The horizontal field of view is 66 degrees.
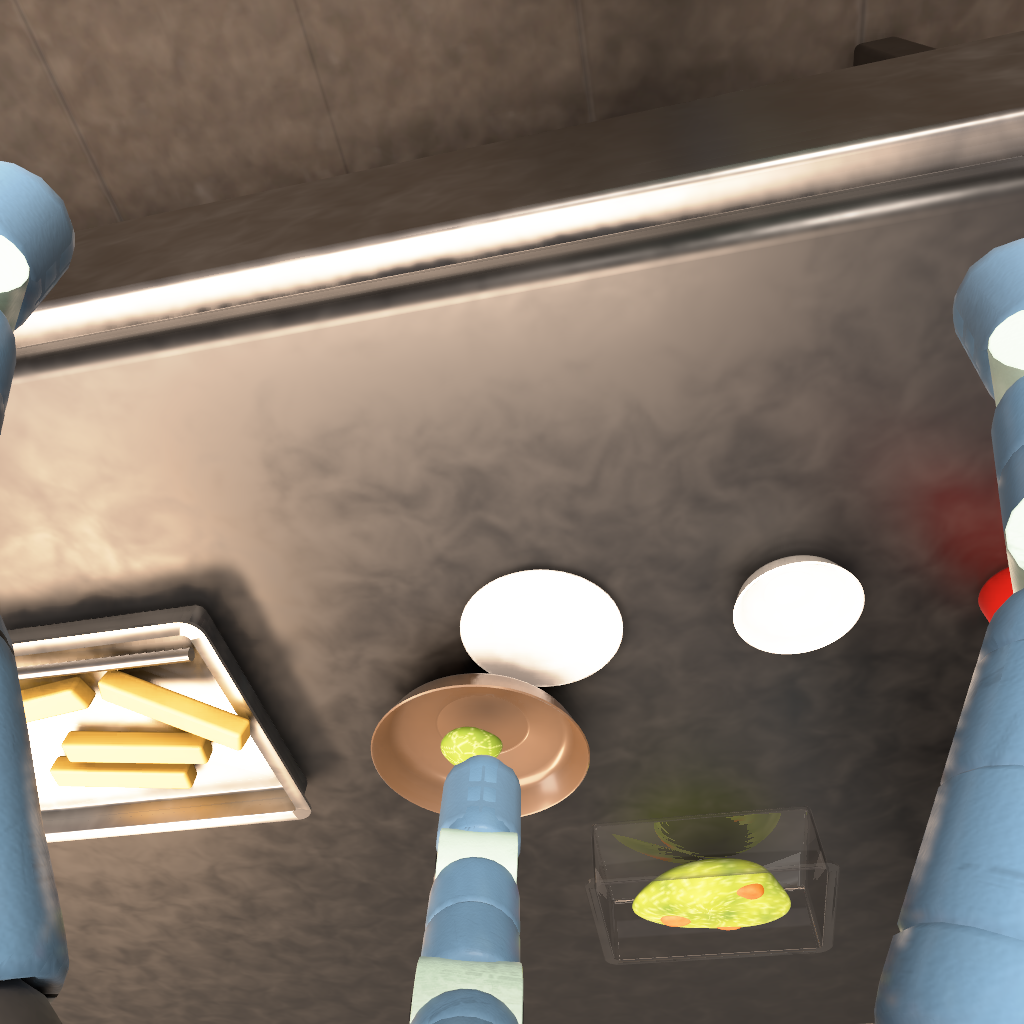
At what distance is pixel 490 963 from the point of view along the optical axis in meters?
0.131

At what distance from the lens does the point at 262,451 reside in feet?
2.430

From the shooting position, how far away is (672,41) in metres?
1.286

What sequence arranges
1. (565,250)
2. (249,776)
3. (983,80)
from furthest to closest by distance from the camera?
(249,776)
(983,80)
(565,250)

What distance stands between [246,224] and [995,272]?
832mm

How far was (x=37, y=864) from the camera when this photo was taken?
0.054 meters

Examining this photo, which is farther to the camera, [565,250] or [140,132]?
[140,132]

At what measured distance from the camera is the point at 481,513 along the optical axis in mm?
777

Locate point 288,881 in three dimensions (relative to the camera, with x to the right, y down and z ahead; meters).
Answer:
(-0.348, 0.576, 1.215)

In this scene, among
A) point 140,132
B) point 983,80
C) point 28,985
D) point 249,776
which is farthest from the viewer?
point 140,132

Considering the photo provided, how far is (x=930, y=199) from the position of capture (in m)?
0.593

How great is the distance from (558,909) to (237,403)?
962 millimetres

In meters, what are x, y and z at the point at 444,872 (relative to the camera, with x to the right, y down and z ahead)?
(-0.013, 0.070, 0.153)

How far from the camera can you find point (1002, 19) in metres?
1.255

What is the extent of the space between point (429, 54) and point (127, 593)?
100.8 centimetres

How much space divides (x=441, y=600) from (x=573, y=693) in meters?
0.211

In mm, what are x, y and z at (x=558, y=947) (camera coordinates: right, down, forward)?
(79, 737, 1320)

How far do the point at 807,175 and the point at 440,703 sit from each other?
0.672m

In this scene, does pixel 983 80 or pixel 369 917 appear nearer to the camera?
pixel 983 80

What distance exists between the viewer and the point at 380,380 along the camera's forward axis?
69.2 centimetres

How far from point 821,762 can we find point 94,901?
3.785ft

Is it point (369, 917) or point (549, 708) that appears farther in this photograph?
point (369, 917)

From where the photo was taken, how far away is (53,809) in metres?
1.100
